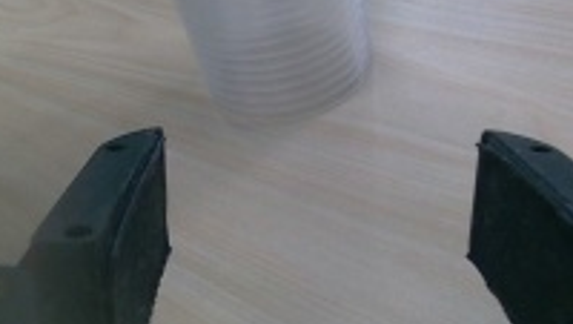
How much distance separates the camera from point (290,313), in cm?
17.6 centimetres
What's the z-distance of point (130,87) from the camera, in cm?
27.8 centimetres
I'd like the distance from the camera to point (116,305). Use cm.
7.3 centimetres
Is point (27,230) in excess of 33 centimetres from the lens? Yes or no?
No
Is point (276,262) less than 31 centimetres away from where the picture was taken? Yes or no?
Yes
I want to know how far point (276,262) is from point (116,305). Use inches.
4.7 inches
